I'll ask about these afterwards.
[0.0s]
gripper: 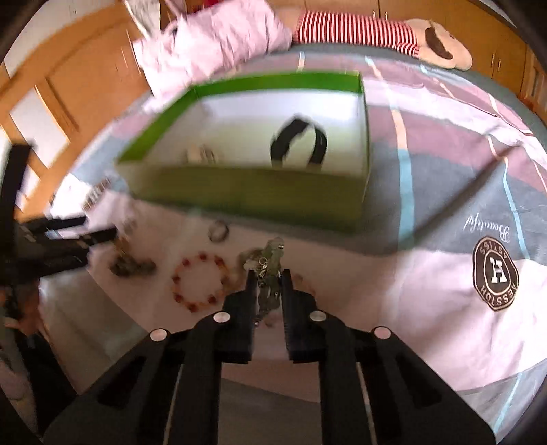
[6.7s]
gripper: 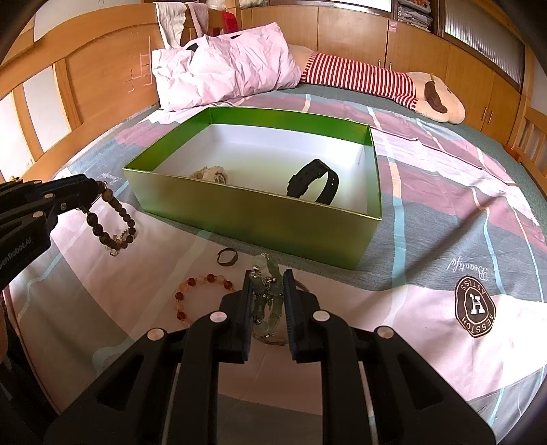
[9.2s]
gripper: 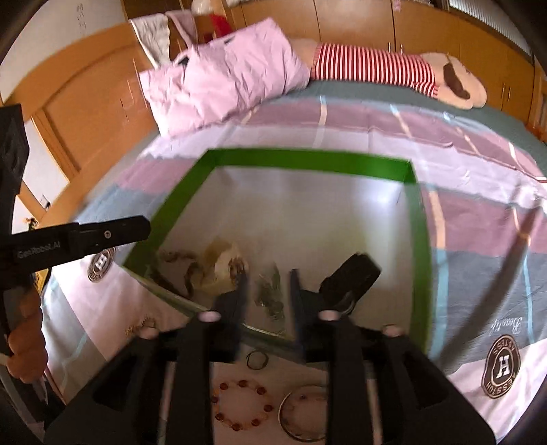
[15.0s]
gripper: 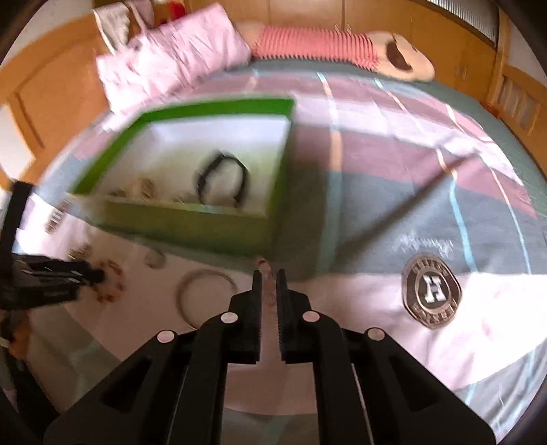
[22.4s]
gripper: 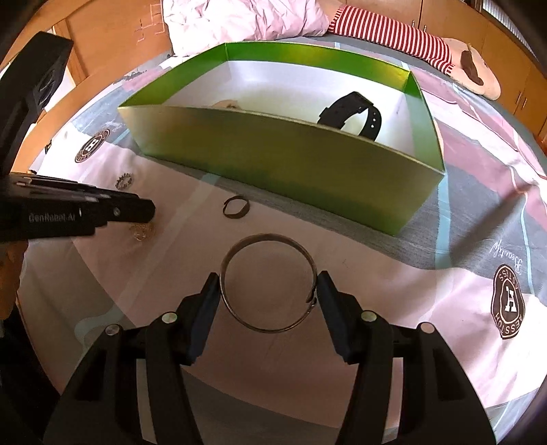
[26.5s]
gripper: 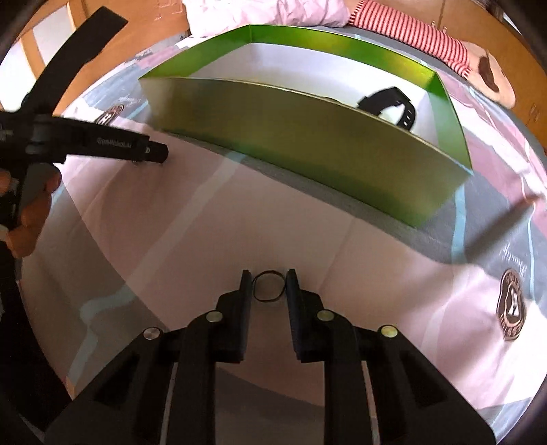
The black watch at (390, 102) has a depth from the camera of 0.114 meters.
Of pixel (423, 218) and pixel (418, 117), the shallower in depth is pixel (423, 218).
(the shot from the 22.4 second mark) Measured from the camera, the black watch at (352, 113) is 0.126 meters away.
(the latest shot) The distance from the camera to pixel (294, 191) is 0.155 meters.
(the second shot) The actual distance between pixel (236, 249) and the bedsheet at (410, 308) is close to 0.186 meters.
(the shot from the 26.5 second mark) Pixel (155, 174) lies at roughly 0.171 meters from the camera.
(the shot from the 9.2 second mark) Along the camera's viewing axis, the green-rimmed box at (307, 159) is 0.247 meters out.
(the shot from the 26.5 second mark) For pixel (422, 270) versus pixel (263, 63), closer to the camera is pixel (422, 270).
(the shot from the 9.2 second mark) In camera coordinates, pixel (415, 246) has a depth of 0.161 meters.
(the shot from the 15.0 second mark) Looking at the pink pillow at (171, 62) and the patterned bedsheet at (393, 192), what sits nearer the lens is the patterned bedsheet.
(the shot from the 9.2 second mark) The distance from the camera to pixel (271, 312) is 0.195 meters.
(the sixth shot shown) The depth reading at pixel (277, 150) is 0.149 meters.
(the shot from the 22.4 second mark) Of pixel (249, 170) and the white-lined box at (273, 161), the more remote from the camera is pixel (249, 170).
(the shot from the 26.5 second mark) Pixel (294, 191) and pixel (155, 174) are 0.127 meters apart.
